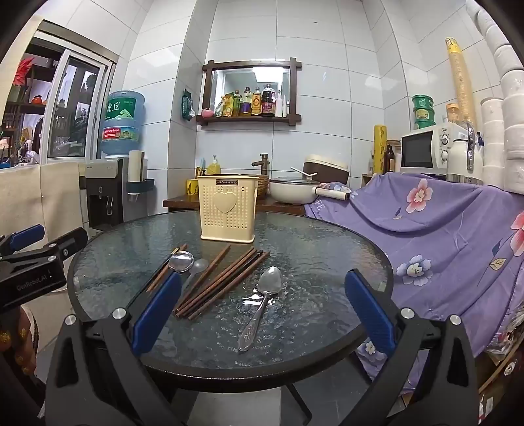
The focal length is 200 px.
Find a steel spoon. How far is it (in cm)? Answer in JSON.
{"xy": [270, 283], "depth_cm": 28.4}
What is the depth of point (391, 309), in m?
0.07
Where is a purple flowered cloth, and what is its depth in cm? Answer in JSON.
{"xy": [415, 215], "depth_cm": 64.4}
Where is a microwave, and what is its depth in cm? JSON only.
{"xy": [424, 148], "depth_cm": 73.4}
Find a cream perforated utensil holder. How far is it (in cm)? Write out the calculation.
Location: (228, 199)
Edges: (199, 207), (254, 209)
Size in pixels = sqrt((254 - 199)^2 + (209 - 207)^2) = 55 px
True size: about 13.5 cm
Distance from the camera = focal length * true size / size in pixels = 200 * 13.5 / 55 = 49.1 cm
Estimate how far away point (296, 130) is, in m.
1.38
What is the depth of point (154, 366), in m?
0.12
